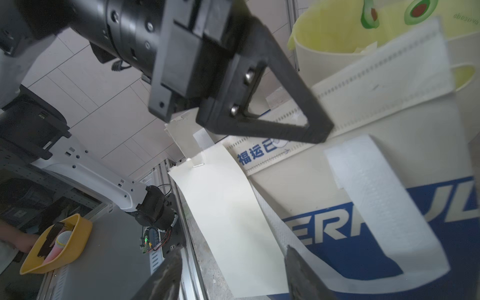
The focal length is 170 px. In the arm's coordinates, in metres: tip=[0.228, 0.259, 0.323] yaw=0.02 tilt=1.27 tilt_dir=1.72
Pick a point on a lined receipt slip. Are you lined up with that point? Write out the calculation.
Lined receipt slip: at (214, 184)
Going straight down, the gripper lands at: (273, 289)
Offset right in the image ≈ -0.026 m
Offset up in the image ≈ 0.063 m
Image right, in the arm's axes = (cos(yaw), sin(yaw)) = (cos(0.02), sin(0.02)) = (1.000, 0.020)
Image up, in the arm's axes = (-sin(yaw), cos(yaw)) = (-0.020, 1.000)
Move = offset right × image right + offset up × image up = -0.026 × (1.000, 0.020) + 0.063 × (-0.020, 1.000) = (-0.027, 0.062) m
Goal = tip + move = (0.228, 0.259) + (-0.027, 0.062) = (0.201, 0.321) m
Distance to move = √((-0.027)² + 0.062²) = 0.068 m
Lined up (within 0.02 m)? 0.068 ≥ 0.02, so no
